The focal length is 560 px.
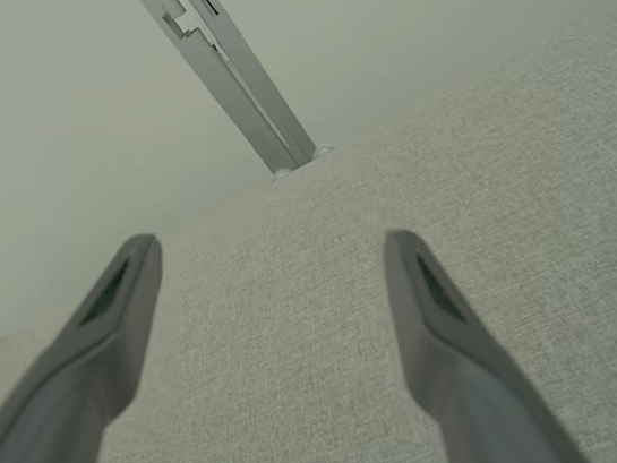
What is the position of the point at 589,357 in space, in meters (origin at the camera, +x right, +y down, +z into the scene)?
(0.102, 0.045, 0.216)

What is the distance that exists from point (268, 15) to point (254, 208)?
1.075ft

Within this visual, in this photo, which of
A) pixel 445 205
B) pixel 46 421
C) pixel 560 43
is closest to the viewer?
pixel 46 421

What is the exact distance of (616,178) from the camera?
0.269 meters

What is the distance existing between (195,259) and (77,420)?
14.75 inches

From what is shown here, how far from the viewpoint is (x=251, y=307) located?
0.344 m

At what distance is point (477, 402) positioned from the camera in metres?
0.077

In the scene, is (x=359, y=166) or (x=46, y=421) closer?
(x=46, y=421)

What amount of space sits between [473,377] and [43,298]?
97.8 centimetres

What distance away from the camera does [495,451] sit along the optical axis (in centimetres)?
7.1

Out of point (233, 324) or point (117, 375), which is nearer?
point (117, 375)

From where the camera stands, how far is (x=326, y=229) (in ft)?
1.203

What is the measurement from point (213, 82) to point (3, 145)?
1.068ft

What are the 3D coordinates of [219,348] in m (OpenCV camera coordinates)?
(-0.053, 0.069, 0.333)

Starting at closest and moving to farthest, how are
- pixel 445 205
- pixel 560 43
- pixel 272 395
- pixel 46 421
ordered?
pixel 46 421 → pixel 272 395 → pixel 445 205 → pixel 560 43

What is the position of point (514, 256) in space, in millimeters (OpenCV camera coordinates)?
(93, 11, 266)

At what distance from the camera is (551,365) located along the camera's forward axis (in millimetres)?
222

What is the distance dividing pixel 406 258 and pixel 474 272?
0.181 metres

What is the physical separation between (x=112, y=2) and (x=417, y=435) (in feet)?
2.065

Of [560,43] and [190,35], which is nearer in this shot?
[560,43]

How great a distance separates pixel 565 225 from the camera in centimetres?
26.4

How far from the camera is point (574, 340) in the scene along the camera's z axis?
0.733 feet

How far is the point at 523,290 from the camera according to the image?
251 mm
